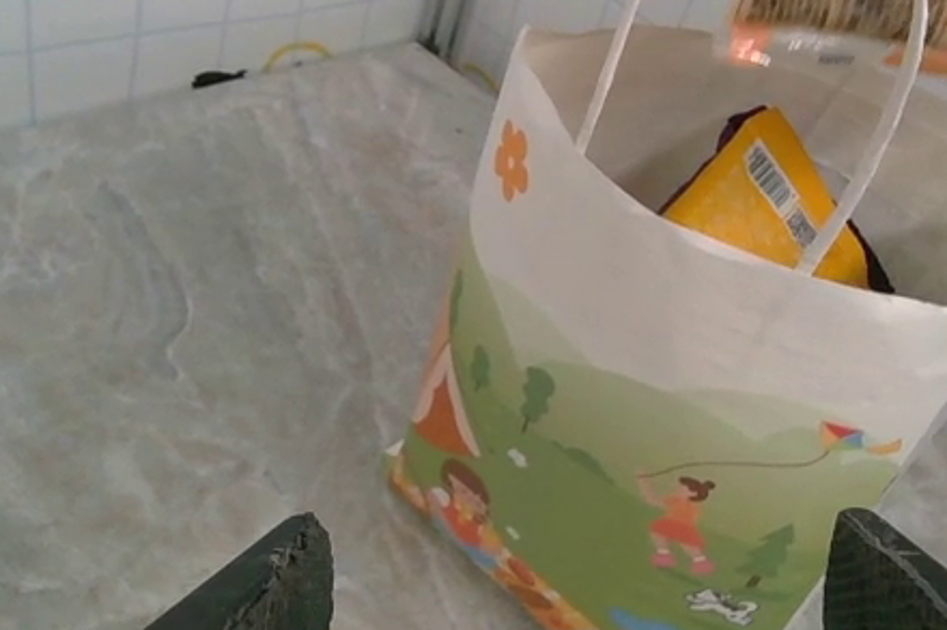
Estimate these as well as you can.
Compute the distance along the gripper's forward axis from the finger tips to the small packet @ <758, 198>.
approximately 239 millimeters

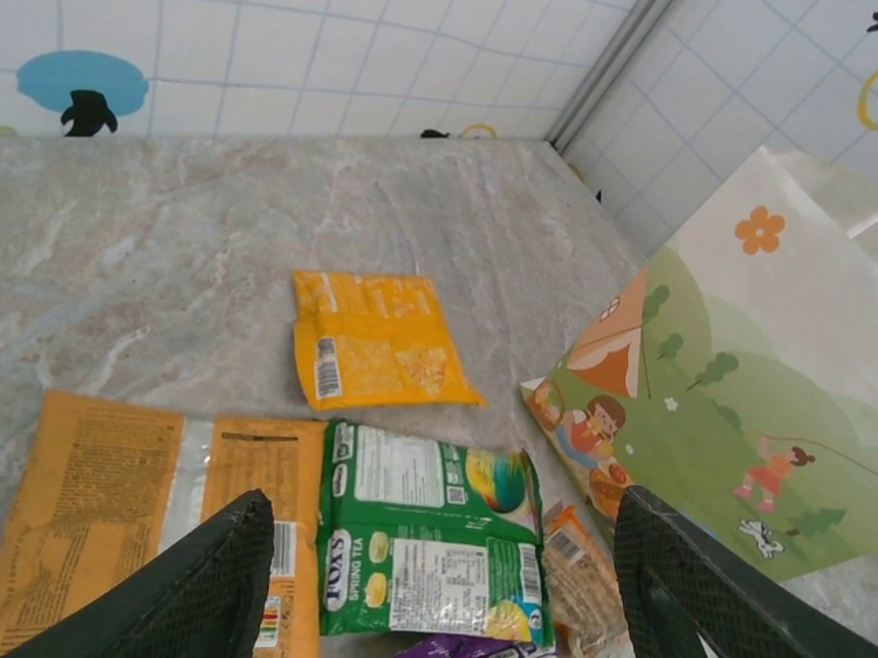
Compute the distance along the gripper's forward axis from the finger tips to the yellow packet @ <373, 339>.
approximately 289 millimeters

